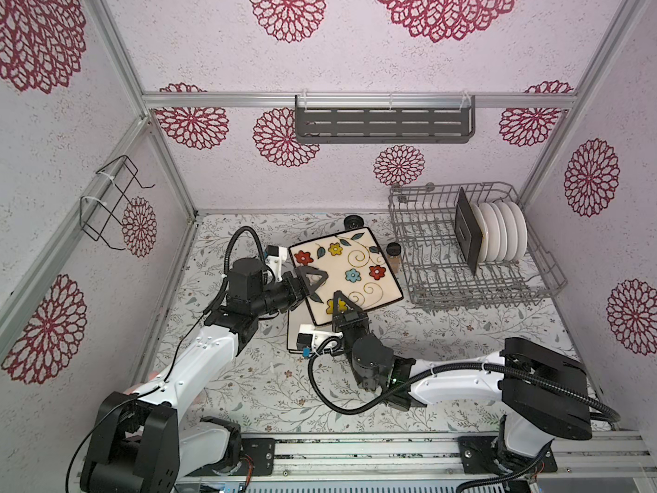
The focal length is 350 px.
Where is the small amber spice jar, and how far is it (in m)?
(393, 249), 1.001 m
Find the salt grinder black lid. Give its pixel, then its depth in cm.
(351, 220), 104.5 cm
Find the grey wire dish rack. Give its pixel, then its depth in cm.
(436, 273), 106.2 cm
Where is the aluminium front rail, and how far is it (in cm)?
(250, 457), 74.6 cm
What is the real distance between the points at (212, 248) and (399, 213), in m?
0.648
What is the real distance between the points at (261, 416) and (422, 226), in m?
0.766
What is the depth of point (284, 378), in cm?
86.5
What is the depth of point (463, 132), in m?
0.953
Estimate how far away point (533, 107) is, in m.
0.991
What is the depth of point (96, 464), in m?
0.412
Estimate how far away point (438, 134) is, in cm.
96.4
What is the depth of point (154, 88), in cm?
93.3
